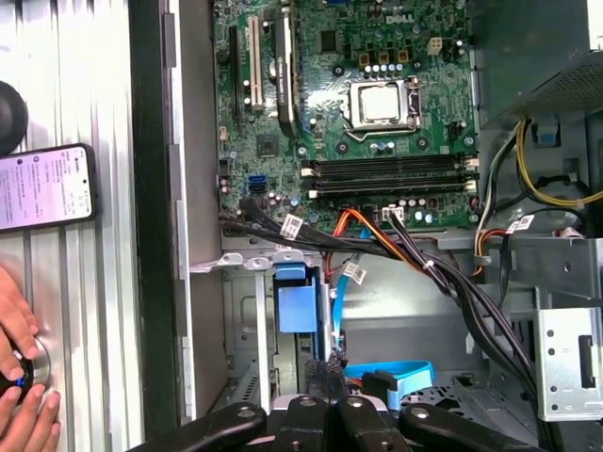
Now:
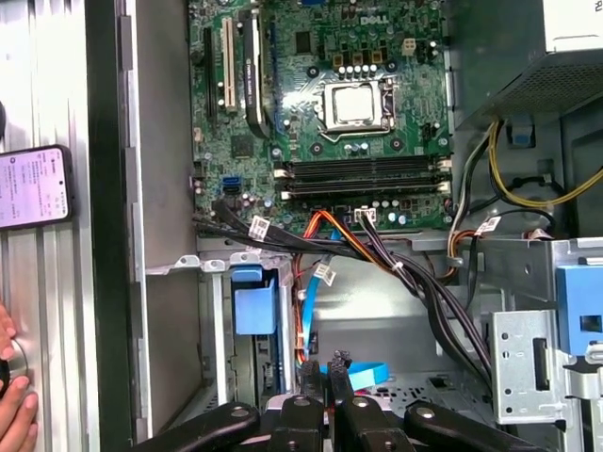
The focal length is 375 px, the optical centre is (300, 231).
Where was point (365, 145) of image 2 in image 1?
[391, 144]
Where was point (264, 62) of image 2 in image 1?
[295, 61]
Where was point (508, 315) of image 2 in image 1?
[554, 313]
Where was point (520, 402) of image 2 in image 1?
[565, 399]
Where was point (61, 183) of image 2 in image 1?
[85, 181]
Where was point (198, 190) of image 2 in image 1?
[224, 189]
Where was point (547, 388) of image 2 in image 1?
[593, 385]
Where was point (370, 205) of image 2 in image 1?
[397, 204]
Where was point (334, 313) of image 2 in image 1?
[360, 311]
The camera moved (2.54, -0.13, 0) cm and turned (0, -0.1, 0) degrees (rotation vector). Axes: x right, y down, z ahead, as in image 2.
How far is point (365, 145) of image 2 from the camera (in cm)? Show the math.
Match in image 1: (391, 144)
Lens distortion: small
Corrected for the turn = (391, 144) rotated by (0, 0.1, 0) degrees = (392, 144)
Disparity in x = 392 − 365 = 27 px
Pixels from centre = 392 − 300 = 92 px
Depth = (focal length × move right − pixels from centre × move ahead) / disparity = (375 × 2.54 − 92 × 0) / 27 = (952.5 − 0) / 27 = 952.5 / 27 = 35.3 cm
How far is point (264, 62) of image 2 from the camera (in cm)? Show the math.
Match in image 1: (295, 61)
Lens distortion: small
Corrected for the turn = (295, 61) rotated by (0, 0.1, 0) degrees = (296, 61)
Disparity in x = 296 − 264 = 32 px
Pixels from centre = 296 − 300 = -4 px
Depth = (focal length × move right − pixels from centre × move ahead) / disparity = (375 × 2.54 − (-4) × 0) / 32 = (952.5 − 0) / 32 = 952.5 / 32 = 29.8 cm
